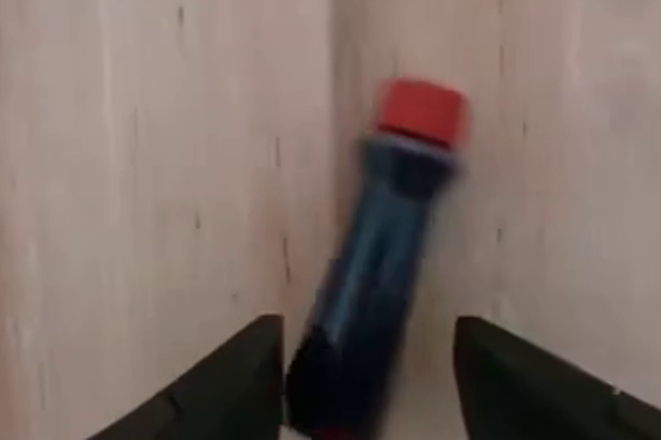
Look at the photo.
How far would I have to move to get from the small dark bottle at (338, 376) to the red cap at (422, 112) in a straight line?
4.6 centimeters.
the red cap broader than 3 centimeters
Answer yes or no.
No.
